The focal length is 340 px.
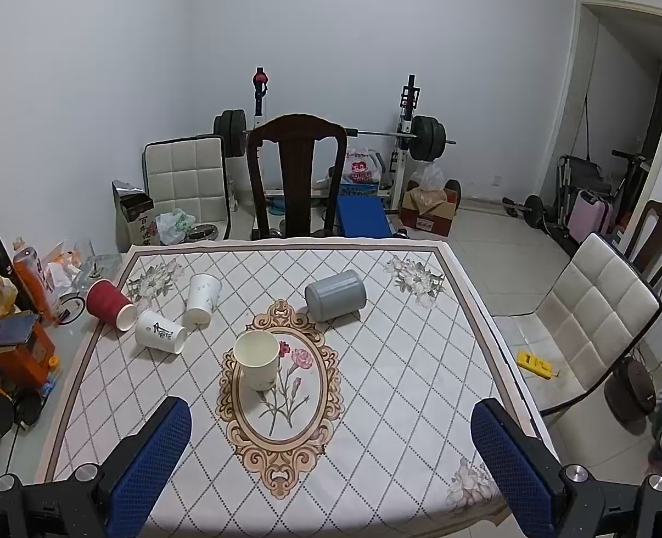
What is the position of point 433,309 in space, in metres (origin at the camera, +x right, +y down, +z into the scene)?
(0.232, 0.089, 0.734)

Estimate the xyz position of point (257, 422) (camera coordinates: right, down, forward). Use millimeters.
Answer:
(-120, 247, 499)

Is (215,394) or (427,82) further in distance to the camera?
(427,82)

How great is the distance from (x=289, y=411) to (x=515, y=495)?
0.495 m

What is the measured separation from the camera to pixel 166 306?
0.697 metres

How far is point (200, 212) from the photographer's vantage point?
5.107ft

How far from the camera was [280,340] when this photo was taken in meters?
0.643

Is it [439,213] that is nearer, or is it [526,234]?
[439,213]

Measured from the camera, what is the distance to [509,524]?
86.1 cm

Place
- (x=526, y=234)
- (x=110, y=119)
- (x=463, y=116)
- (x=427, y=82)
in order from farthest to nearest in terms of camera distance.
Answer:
1. (x=526, y=234)
2. (x=463, y=116)
3. (x=427, y=82)
4. (x=110, y=119)

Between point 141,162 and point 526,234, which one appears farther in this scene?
point 526,234

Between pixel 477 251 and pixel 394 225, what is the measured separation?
646mm

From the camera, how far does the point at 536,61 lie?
206.3 cm

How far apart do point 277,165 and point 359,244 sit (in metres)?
1.832

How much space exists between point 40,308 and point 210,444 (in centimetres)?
56.9

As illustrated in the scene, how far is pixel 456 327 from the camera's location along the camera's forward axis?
69.4 cm

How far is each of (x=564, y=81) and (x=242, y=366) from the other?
132.53 inches

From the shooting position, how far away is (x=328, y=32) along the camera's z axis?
190.2cm

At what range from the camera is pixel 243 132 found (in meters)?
2.059

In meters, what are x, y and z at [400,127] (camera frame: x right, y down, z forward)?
(0.490, -1.009, 2.220)

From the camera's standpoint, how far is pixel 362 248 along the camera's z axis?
2.974 feet

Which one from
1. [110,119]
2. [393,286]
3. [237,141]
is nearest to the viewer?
[393,286]

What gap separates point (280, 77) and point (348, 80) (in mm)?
476
